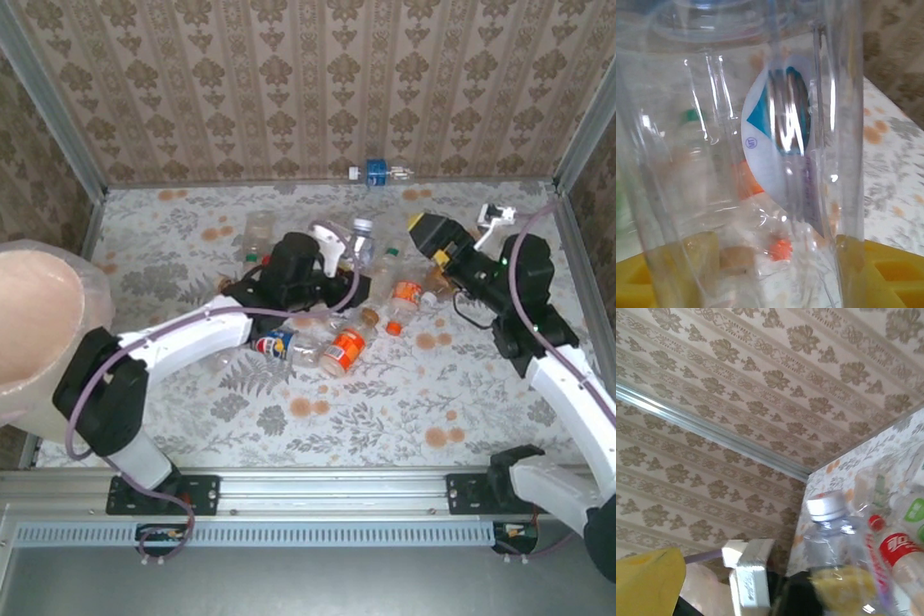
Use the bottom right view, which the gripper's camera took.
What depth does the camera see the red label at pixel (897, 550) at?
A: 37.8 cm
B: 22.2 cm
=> A: 37.8 cm
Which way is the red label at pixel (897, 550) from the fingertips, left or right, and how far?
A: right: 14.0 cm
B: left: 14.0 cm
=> A: right: 14.0 cm
